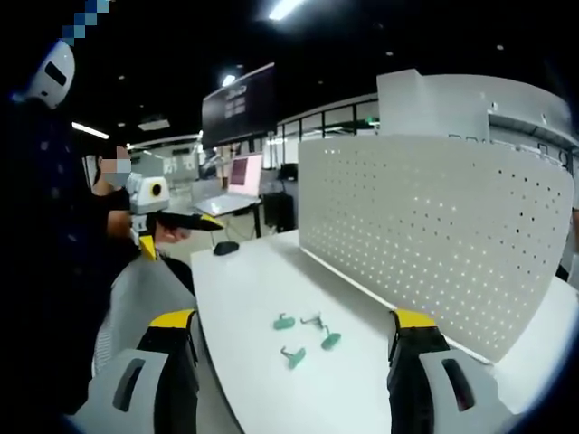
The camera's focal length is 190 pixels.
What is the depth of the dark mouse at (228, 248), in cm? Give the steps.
Real span ≈ 8.6 cm
Opposite edges: (214, 248), (238, 248)
Apparent span = 238 - 214 = 24 px
Distance = focal length * real span / apparent span = 190 * 8.6 / 24 = 68.1 cm
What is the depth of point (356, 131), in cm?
375.7
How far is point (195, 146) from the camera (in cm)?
470.7
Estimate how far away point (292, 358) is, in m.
0.256
